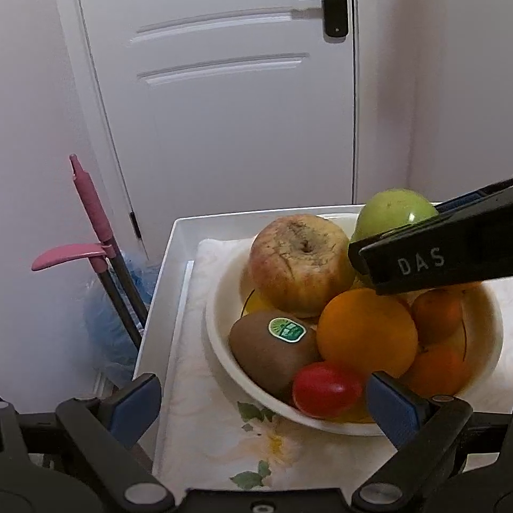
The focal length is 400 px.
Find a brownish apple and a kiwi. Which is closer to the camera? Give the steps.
Brownish apple: pixel (299, 263), depth ≈ 24.0 cm
Kiwi: pixel (269, 352), depth ≈ 21.6 cm
Compare the depths: 21.6 < 24.0
Closer: kiwi
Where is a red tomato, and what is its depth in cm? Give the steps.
Pixel: (326, 390)
Endpoints: (327, 419), (330, 364)
Size in pixels = √((330 - 327)² + (419 - 364)²) = 55 px
Actual size ≈ 2.7 cm
Distance = focal length × actual size / size in pixels = 400 × 2.7 / 55 = 19.6 cm
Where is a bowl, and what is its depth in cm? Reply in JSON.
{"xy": [496, 341], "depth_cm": 21.4}
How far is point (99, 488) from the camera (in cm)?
6.4
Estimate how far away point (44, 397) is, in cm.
78.1
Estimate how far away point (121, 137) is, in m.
1.109
